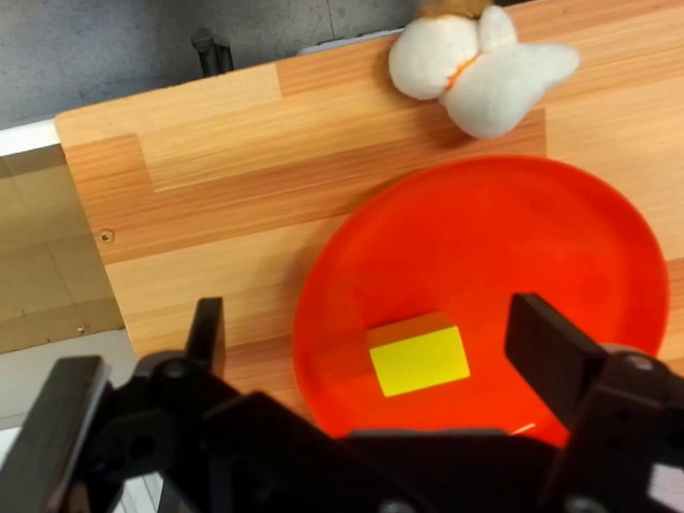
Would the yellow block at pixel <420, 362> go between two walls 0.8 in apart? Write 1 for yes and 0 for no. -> 0
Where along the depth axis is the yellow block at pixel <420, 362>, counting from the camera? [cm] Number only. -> 24.5
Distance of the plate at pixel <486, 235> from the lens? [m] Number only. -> 0.263
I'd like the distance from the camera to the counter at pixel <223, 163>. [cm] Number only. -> 25.1
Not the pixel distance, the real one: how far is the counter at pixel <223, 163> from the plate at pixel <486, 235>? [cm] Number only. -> 13.6
